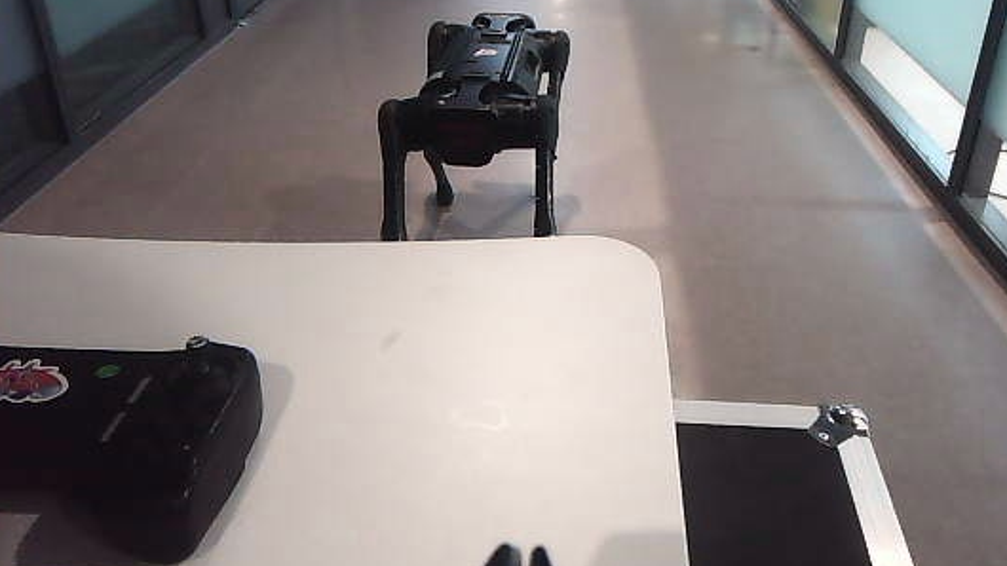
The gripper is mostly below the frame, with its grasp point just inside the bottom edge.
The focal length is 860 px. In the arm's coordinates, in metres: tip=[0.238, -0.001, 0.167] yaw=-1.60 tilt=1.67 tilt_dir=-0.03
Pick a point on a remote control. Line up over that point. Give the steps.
Remote control: at (124, 437)
Where the gripper would land: below the image
Error right in the image ≈ -0.201 m
Error up in the image ≈ 0.233 m
Image right, in the arm's axes = (cos(yaw), sin(yaw)) = (cos(-1.60), sin(-1.60)) = (-0.029, -1.000)
Image up, in the arm's axes = (-sin(yaw), cos(yaw)) = (1.000, -0.029)
Move = error right × image right + error up × image up = -0.201 × (-0.029, -1.000) + 0.233 × (1.000, -0.029) = (0.239, 0.194) m
Goal = tip + move = (0.238, -0.001) + (0.239, 0.194) = (0.477, 0.193) m
Length of the move = √(0.239² + 0.194²) = 0.308 m
Lined up already (within 0.02 m)? 0.308 ≥ 0.02, so no
